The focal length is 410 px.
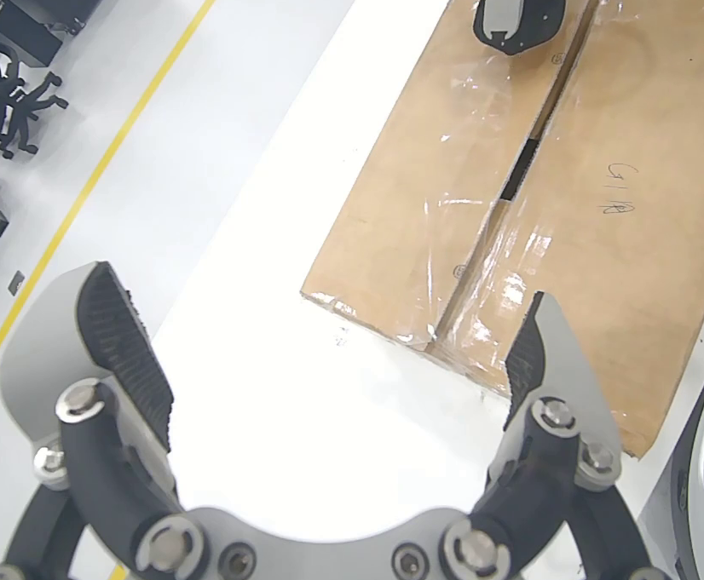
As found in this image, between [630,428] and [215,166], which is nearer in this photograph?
[630,428]

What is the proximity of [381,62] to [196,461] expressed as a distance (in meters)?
0.61

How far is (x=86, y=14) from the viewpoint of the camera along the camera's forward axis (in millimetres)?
2754

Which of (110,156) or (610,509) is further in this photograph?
(110,156)

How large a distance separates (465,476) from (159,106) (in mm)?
2230

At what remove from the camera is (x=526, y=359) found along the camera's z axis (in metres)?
0.11

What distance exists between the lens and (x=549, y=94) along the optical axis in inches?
11.35

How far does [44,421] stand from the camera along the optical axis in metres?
0.07

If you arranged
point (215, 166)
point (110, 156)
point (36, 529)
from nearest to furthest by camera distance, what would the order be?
point (36, 529) → point (215, 166) → point (110, 156)

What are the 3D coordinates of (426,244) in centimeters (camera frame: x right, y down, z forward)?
(5.3, -3.3, 29.3)

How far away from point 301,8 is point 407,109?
1.84 m

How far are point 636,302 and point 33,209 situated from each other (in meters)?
2.88

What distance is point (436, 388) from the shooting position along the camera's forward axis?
42.3 cm

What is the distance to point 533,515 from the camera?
0.228 feet

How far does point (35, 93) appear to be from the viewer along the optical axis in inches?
97.92

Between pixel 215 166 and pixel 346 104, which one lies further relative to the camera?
pixel 215 166

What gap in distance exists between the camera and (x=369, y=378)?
0.46 meters

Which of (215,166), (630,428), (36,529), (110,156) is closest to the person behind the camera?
(36,529)

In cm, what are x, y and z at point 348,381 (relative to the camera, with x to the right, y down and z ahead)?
(-0.4, 10.4, 46.4)

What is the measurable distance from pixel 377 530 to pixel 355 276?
10.49 inches

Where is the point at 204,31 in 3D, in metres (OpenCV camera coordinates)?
(-0.771, -1.359, 2.024)

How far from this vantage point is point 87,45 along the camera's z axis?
2.63 m

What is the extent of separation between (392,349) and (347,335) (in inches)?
2.29
